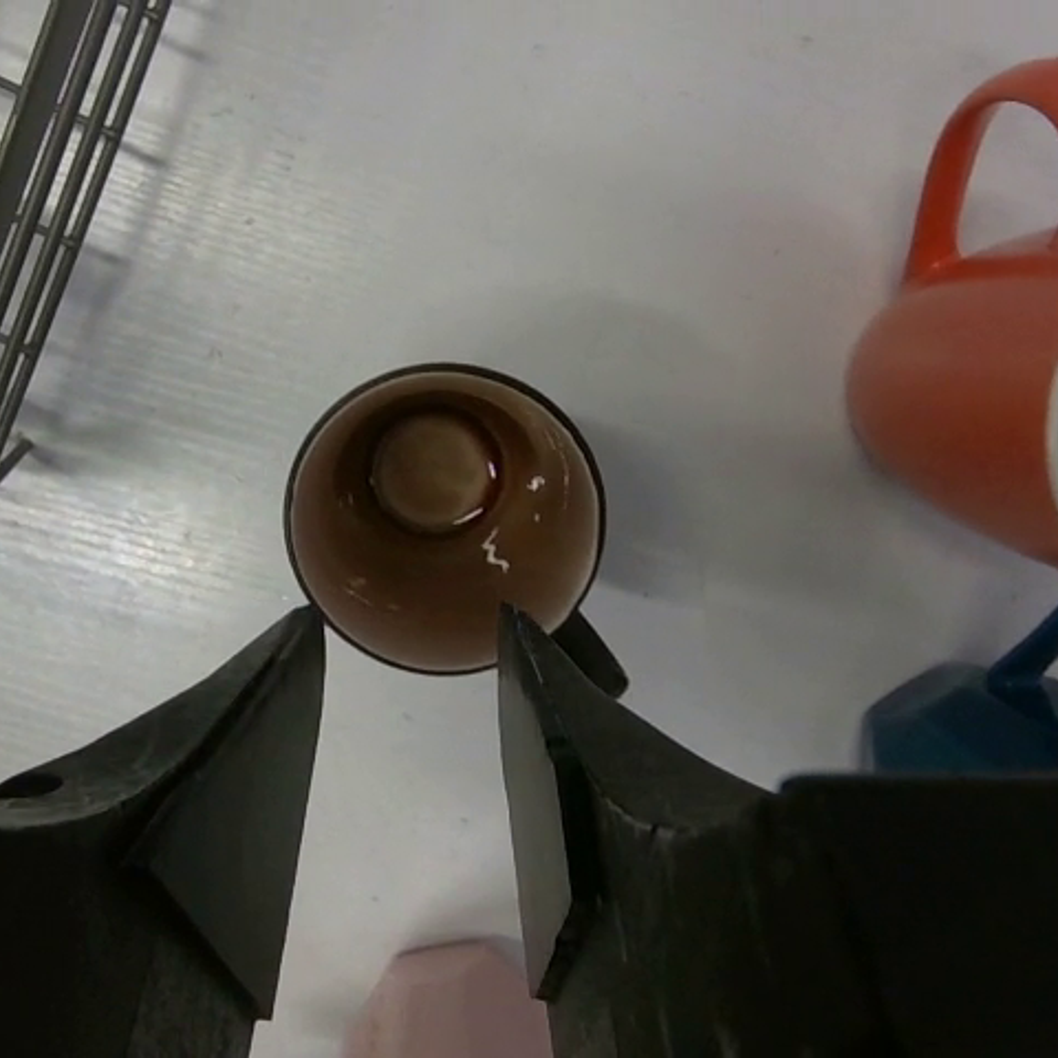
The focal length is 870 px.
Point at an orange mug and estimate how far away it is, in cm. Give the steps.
Pixel: (986, 380)
Endpoints: (986, 82), (986, 534)
Size in pixels = 534 - 82 = 452 px
True size ~ 9.8 cm
Distance = focal length * true size / size in pixels = 870 * 9.8 / 452 = 18.9 cm
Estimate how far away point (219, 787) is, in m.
0.083
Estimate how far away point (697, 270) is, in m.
0.253
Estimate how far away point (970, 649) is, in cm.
28.2
